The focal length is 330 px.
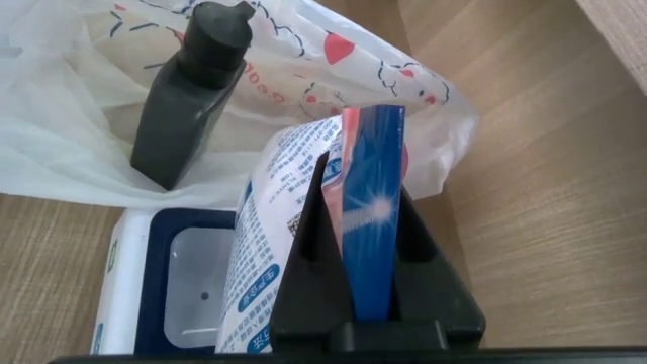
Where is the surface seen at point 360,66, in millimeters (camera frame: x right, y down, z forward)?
(29, -88, 256)

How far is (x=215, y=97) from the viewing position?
0.18 meters

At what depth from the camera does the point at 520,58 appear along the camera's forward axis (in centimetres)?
34.1

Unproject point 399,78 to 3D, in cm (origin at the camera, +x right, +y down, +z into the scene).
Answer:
(6.4, -8.3, 27.3)

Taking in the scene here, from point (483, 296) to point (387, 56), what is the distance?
23.3 centimetres

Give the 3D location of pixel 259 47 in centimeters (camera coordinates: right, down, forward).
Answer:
(-4.3, -9.0, 22.5)

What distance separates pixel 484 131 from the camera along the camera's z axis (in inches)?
13.51

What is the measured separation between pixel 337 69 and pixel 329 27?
3.0cm

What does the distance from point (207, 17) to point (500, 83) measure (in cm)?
30.5

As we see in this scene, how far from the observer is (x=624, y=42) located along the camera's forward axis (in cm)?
17.9

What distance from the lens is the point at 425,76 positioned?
28.3 centimetres

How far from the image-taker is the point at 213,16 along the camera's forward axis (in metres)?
0.17

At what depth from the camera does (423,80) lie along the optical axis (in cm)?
28.4

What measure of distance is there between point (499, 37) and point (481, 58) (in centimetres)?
2.6

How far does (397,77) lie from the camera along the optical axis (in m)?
0.27

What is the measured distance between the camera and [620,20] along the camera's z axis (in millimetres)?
183
